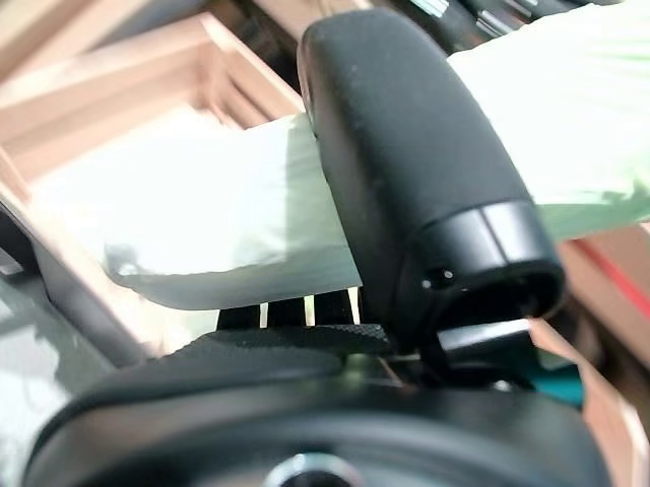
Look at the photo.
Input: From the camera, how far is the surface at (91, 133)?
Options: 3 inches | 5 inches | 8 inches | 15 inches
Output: 15 inches
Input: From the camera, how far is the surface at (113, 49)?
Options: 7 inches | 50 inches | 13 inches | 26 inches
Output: 13 inches
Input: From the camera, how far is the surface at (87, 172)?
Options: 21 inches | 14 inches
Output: 14 inches
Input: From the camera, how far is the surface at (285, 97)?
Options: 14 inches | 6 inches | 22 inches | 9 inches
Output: 14 inches
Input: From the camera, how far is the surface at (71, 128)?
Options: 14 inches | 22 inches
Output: 14 inches
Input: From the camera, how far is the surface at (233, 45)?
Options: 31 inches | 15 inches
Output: 15 inches
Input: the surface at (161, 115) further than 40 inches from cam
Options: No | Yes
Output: No
